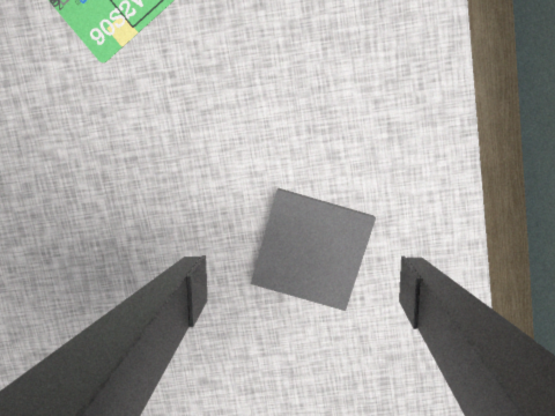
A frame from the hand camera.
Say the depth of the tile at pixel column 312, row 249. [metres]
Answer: 0.261m
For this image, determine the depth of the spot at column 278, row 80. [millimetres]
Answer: 254mm
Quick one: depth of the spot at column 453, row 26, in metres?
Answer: 0.241m
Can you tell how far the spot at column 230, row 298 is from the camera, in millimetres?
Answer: 280mm
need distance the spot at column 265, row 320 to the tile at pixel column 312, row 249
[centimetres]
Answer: 6.0cm
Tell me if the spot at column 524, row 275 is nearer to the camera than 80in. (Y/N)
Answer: Y
